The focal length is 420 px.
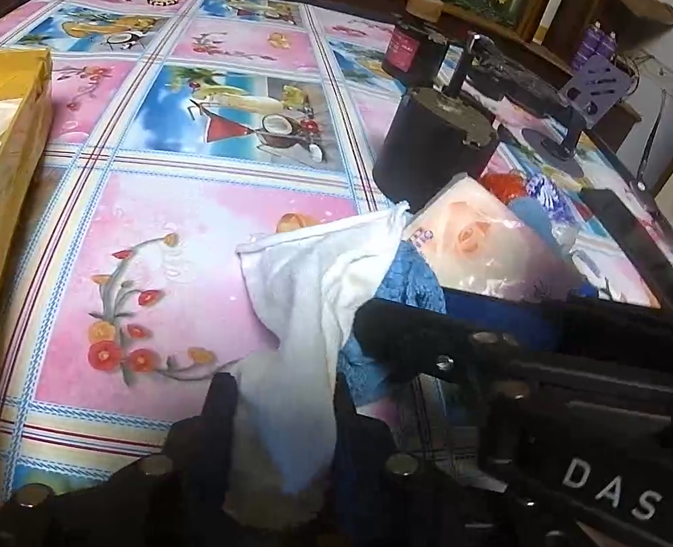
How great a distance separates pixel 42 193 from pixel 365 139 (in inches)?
7.97

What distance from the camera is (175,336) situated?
0.141 metres

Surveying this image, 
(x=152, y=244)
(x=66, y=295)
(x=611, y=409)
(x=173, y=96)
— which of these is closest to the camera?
(x=611, y=409)

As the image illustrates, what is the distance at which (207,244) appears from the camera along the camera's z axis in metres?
0.173

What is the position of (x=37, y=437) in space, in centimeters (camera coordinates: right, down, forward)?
(-9.3, 5.3, 9.9)

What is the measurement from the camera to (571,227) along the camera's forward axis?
23.0cm

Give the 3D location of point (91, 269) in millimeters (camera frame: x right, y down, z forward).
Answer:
(-98, -2, 146)

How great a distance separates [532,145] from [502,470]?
1.323ft

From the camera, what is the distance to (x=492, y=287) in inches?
6.46

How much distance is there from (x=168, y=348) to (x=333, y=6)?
0.588m

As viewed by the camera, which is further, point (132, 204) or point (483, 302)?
point (132, 204)

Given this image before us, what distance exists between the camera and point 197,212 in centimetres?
18.4

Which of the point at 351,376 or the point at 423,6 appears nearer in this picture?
the point at 351,376

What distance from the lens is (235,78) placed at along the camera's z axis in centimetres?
28.6

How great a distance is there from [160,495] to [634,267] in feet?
1.249

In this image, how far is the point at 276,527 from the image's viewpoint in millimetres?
99

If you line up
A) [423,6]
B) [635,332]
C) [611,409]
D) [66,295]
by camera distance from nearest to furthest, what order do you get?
[611,409]
[635,332]
[66,295]
[423,6]

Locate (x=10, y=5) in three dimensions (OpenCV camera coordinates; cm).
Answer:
(-37.0, -32.6, 30.0)

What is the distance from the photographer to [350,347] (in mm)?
134

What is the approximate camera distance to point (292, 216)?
0.658 feet

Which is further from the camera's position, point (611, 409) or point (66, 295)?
point (66, 295)

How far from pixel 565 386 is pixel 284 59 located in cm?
35.1

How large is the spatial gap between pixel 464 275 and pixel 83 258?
0.158m
